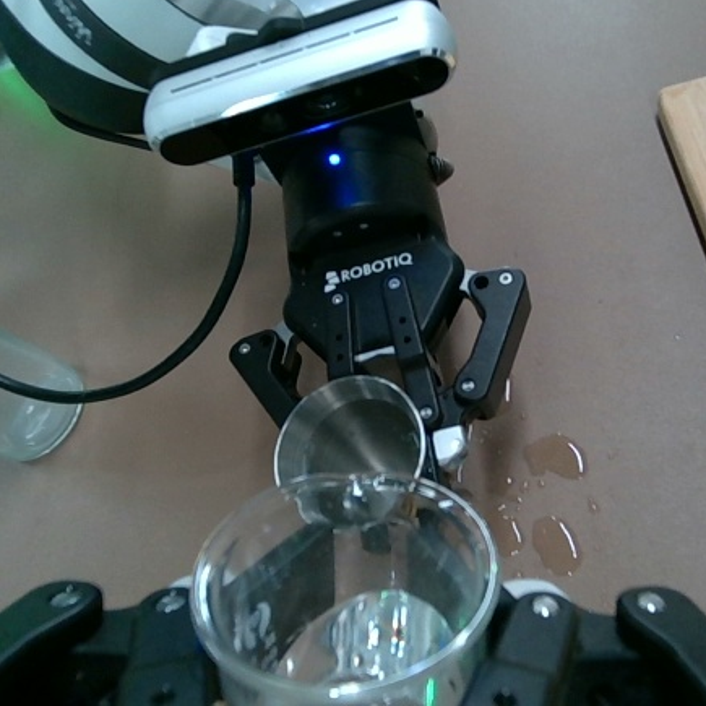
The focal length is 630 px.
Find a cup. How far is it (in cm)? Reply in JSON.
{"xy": [346, 591], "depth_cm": 14.7}
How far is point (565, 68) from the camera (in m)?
0.434
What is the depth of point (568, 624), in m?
0.105
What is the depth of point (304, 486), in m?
0.137
